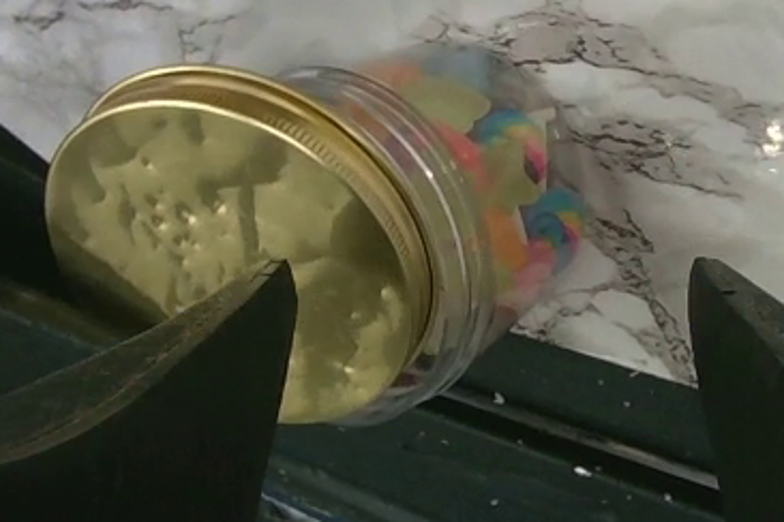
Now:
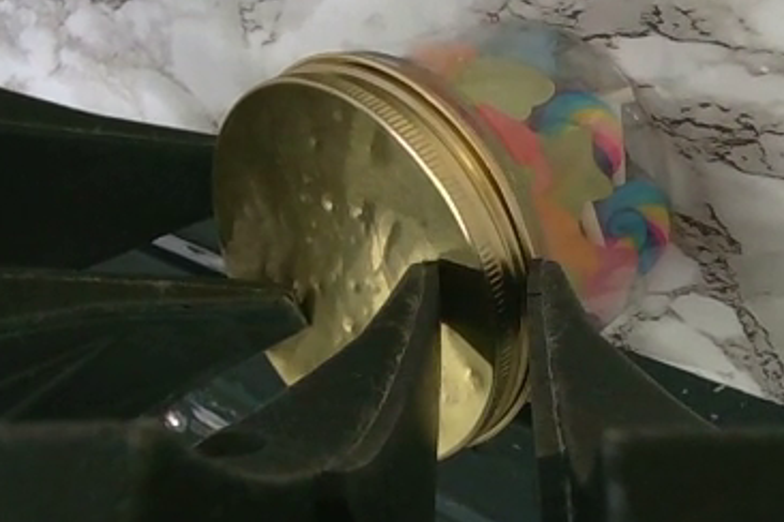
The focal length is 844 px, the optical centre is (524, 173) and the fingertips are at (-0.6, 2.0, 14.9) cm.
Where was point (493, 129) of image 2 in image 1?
[442, 140]
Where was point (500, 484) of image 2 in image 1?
[430, 481]
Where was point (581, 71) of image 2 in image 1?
[512, 92]
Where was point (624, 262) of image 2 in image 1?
[538, 259]
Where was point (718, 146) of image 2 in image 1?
[634, 158]
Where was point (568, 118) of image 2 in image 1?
[502, 132]
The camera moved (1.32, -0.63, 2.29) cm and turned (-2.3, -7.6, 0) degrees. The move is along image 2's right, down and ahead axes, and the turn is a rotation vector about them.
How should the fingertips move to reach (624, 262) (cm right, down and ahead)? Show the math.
Match in image 1: (538, 259)
Lens distortion: small
With the camera's turn undone = (538, 259) rotated by (2.3, 7.6, 0) degrees = (651, 226)
Parallax in y = 226 - 262 = -36 px
Pixels from centre = 226 - 173 = 53 px
Depth = (focal length * move down - pixels from centre * move ahead) / parallax = (844 * (-0.63) - 53 * 2.29) / (-36) = (-531.72 - 121.37) / (-36) = -653.09 / (-36) = 18.1 cm
Right of the camera = (x - centre x) * depth / focal length = (624 - 524) * 18.1 / 844 = 2.1 cm
Down from the camera = (y - centre y) * depth / focal length = (262 - 173) * 18.1 / 844 = 1.9 cm
Offset = (right, down, depth) - fingertips = (2.1, 1.9, 18.1) - (-0.6, 2.0, 14.9) = (2.7, -0.1, 3.2) cm
Would closing now pinch that exact spot? no
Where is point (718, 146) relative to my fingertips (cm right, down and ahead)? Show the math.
Match in image 1: (634, 158)
Lens distortion: small
With the camera's turn undone = (634, 158) rotated by (2.3, 7.6, 0) degrees = (751, 123)
Parallax in x = 751 - 718 = 33 px
Pixels from centre = 751 - 524 = 227 px
Depth = (focal length * move right - pixels from centre * move ahead) / parallax = (844 * 1.32 - 227 * 2.29) / 33 = (1114.08 - 519.83) / 33 = 594.25 / 33 = 18.0 cm
Right of the camera = (x - centre x) * depth / focal length = (718 - 524) * 18.0 / 844 = 4.1 cm
Down from the camera = (y - centre y) * depth / focal length = (146 - 173) * 18.0 / 844 = -0.6 cm
Offset = (right, down, depth) - fingertips = (4.1, -0.6, 18.0) - (-0.6, 2.0, 14.9) = (4.7, -2.6, 3.1) cm
Would closing now pinch that exact spot? no
